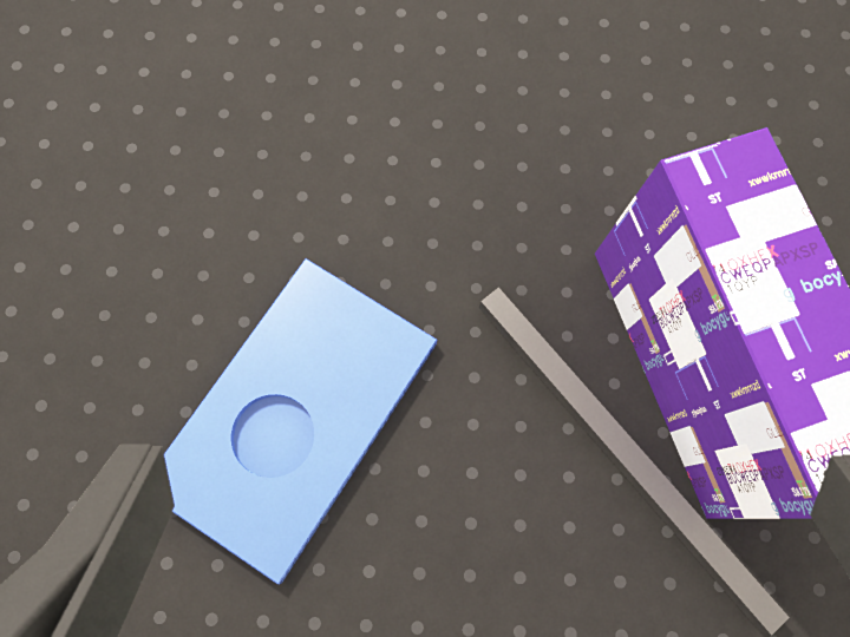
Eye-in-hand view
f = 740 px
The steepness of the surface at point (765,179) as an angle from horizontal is 0 deg.
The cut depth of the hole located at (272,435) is 0.005 m.
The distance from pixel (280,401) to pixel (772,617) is 0.209 m.
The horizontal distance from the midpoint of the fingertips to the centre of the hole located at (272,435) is 0.072 m.
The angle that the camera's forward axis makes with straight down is 15 deg.
